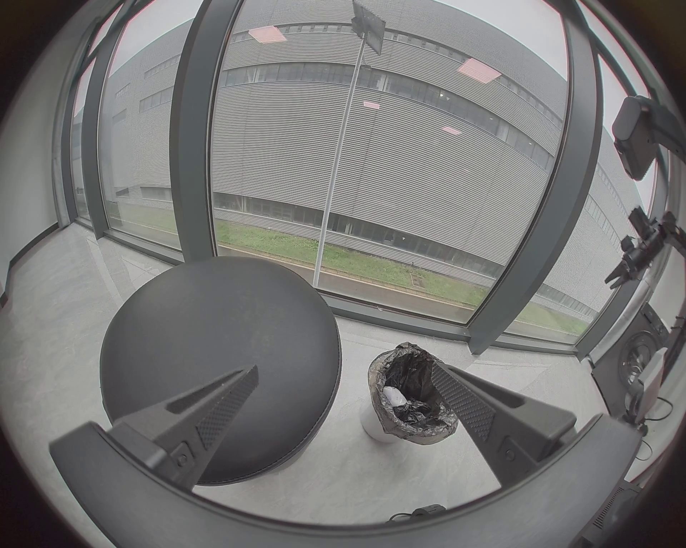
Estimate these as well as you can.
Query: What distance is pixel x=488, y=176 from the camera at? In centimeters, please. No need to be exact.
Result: 51 cm
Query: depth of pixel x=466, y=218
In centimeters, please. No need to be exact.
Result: 62 cm
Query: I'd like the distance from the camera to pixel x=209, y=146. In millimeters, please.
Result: 540 mm
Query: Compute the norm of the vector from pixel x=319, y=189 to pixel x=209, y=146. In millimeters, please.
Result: 496 mm
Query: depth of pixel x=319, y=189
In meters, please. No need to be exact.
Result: 0.64 m
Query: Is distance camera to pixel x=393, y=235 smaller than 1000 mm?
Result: yes
